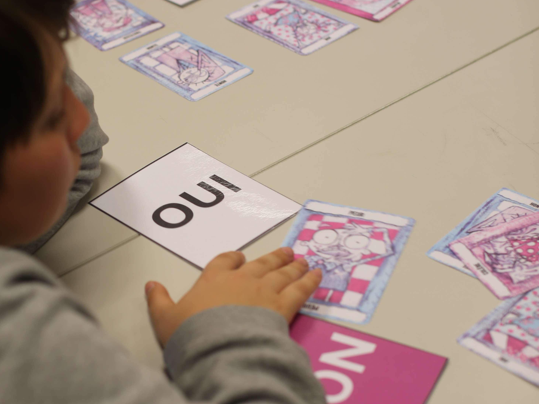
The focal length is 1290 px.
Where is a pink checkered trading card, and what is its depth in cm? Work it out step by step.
Location: (348, 256)
Edges: (347, 207), (348, 320)
Apparent size = sqrt((348 - 347)**2 + (320 - 207)**2) = 113 px
Actual size ~ 8.5 cm
Distance from the camera = focal length * actual size / apparent size = 1290 * 8.5 / 113 = 97.0 cm
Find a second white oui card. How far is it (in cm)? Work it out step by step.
Location: (194, 204)
Edges: (94, 200), (295, 213)
Apparent size = sqrt((295 - 94)**2 + (213 - 200)**2) = 201 px
Actual size ~ 16.1 cm
Distance from the camera = focal length * actual size / apparent size = 1290 * 16.1 / 201 = 103.3 cm
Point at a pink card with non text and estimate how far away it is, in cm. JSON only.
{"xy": [367, 385], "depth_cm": 87.4}
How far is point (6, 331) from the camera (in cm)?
71.4
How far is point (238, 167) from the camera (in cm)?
106.8
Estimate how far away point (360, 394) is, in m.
0.87
